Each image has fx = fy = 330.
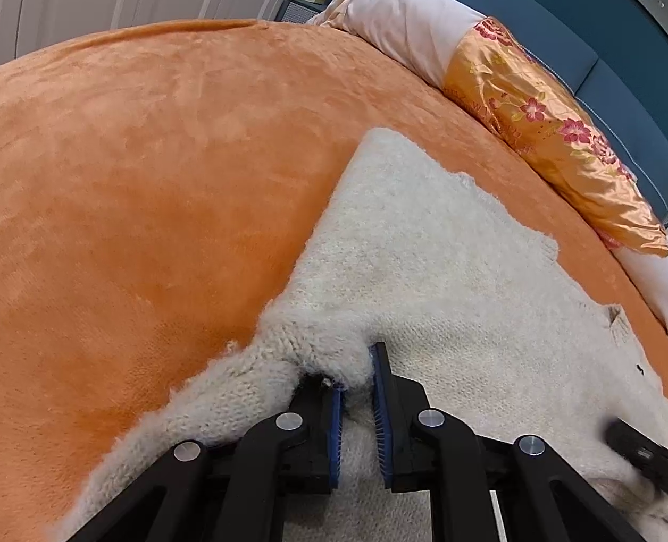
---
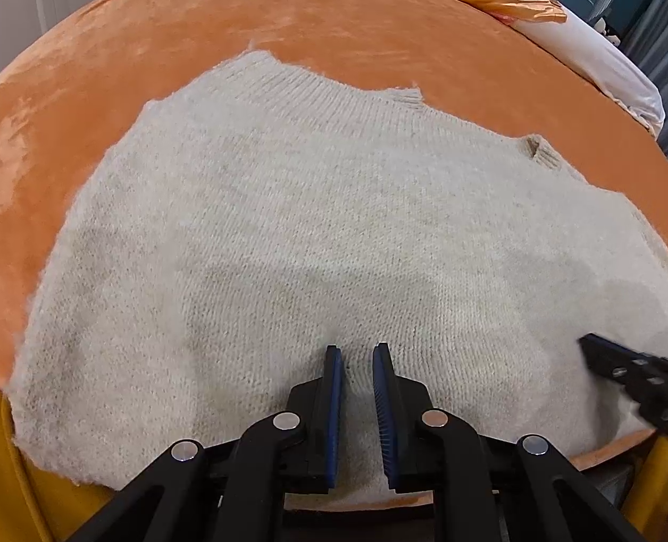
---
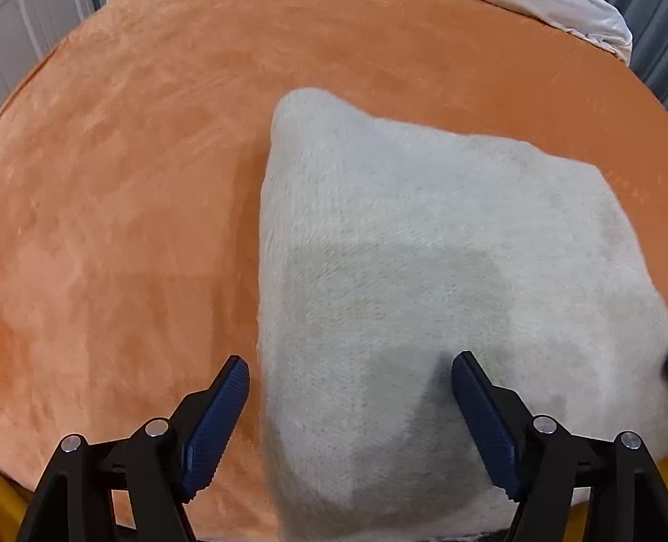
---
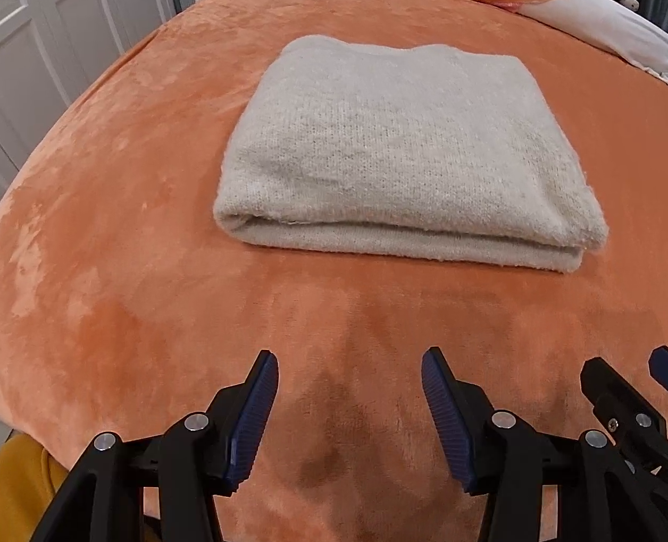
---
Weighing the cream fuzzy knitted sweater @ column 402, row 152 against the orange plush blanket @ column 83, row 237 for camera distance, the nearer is the cream fuzzy knitted sweater.
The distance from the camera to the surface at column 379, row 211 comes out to 17.0 cm.
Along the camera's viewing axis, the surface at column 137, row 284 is 19.5 cm out.
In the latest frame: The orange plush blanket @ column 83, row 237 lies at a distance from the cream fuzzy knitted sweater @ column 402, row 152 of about 26.1 cm.
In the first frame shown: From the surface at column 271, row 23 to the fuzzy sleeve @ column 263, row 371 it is 55.3 cm.
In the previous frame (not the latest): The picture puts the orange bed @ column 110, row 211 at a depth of 20.5 cm.
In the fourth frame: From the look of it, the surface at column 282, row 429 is 15.2 cm from the camera.
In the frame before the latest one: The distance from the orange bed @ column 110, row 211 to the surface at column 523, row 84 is 50.5 cm.
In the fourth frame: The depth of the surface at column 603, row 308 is 17.1 cm.
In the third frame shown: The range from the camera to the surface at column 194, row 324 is 17.6 cm.
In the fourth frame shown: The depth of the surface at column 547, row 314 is 17.4 cm.
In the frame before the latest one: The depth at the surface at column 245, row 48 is 32.3 cm.
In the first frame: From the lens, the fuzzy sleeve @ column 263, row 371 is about 8.7 cm away.
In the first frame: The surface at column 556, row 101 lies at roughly 53.3 cm from the camera.
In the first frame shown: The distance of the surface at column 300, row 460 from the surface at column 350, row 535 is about 3.7 cm.
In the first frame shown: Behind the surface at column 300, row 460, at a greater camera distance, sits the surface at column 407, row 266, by 7.9 cm.
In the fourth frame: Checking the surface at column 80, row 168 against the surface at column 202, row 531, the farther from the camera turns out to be the surface at column 80, row 168.
